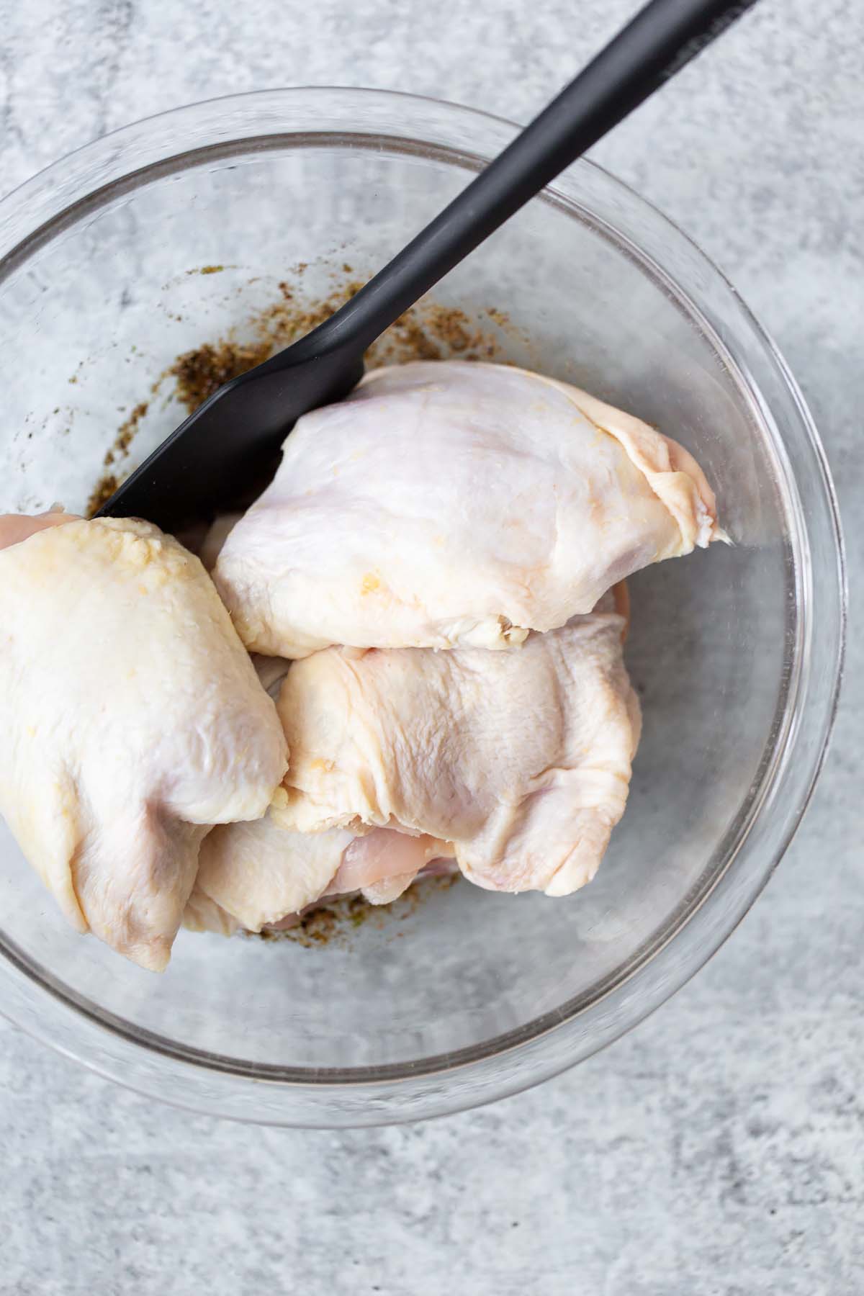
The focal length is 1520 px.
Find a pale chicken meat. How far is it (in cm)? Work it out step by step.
Pixel: (455, 512)
Edges: (218, 563), (696, 466)
Size in pixels = √((696 − 218)² + (563 − 466)²) = 488 px
Real size ≈ 12.7 cm
Distance from the camera = focal length × real size / size in pixels = 1520 × 12.7 / 488 = 39.6 cm
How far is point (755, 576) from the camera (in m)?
0.442
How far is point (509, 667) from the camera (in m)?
0.414
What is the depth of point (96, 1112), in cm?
47.7
